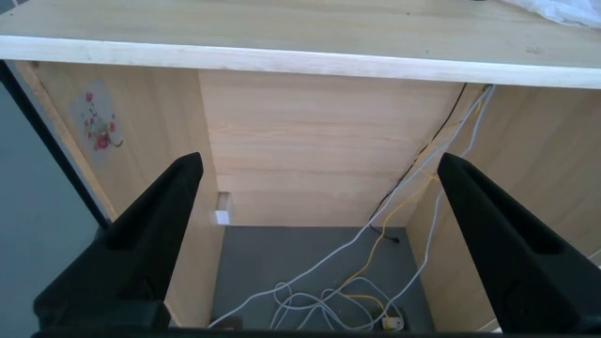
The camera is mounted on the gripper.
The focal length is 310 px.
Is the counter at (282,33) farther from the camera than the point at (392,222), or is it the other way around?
The point at (392,222)
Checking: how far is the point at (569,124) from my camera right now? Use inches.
24.0 inches
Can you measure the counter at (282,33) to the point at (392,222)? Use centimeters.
112.9 centimeters
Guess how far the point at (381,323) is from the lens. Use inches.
41.5 inches
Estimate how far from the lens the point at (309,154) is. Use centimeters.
97.3 centimeters
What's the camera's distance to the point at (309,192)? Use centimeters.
110.5 centimeters
